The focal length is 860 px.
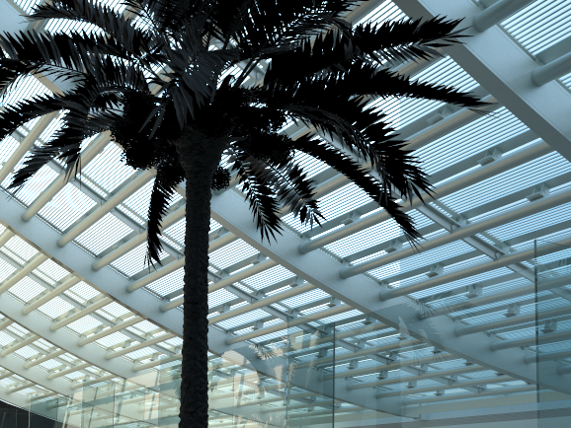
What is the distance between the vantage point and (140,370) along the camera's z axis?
25783 mm

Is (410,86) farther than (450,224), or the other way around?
(450,224)

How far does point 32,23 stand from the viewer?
44.4 ft

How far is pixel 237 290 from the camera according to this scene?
18.4 meters

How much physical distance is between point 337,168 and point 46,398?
823 centimetres

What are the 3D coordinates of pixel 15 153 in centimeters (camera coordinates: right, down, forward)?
(-527, -119, 1701)

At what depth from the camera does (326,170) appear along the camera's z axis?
1394 centimetres

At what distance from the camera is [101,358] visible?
84.2 ft

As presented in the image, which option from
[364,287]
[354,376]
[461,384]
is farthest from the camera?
[364,287]

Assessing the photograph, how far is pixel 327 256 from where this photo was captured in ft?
52.2

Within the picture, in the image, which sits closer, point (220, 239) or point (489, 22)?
point (489, 22)

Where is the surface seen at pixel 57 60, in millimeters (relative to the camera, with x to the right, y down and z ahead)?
(-2034, -1349, 7946)

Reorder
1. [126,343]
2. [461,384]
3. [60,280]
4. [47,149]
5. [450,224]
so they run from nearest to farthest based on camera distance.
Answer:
[461,384] < [47,149] < [450,224] < [60,280] < [126,343]

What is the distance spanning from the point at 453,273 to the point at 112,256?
778 centimetres

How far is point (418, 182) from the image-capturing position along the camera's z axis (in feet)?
30.4

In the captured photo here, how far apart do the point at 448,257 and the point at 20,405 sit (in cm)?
2609

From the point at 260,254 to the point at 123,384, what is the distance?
5409mm

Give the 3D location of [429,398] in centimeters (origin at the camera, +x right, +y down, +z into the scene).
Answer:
(114, 146, 679)

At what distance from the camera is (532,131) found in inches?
459

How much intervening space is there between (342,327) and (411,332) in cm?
98

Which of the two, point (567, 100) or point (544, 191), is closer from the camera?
point (567, 100)

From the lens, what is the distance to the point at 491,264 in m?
14.1

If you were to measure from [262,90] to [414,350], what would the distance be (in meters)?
3.54
